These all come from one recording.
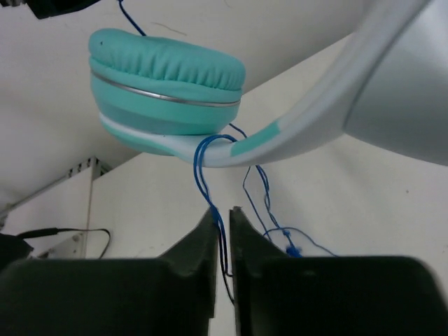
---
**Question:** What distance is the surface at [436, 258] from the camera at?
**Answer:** 29.7 centimeters.

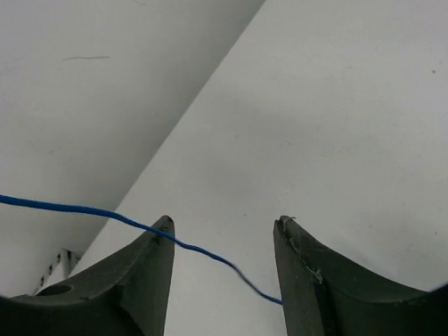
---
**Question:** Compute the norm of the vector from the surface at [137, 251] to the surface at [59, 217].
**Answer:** 67.2 centimeters.

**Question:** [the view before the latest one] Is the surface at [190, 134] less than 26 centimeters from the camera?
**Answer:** Yep.

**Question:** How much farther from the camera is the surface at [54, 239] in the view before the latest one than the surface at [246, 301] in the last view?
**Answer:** 25.3 centimeters.

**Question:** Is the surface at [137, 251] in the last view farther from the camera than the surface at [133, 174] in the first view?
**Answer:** Nope.

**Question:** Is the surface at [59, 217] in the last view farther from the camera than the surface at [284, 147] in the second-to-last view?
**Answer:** Yep.

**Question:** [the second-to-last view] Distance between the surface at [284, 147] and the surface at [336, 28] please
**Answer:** 73.4 centimeters.

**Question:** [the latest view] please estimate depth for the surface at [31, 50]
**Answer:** 57.4 centimeters.

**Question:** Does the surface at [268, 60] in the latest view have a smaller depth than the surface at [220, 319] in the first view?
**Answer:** Nope.

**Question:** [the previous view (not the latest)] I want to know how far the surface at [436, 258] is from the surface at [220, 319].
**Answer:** 26.3 centimeters.

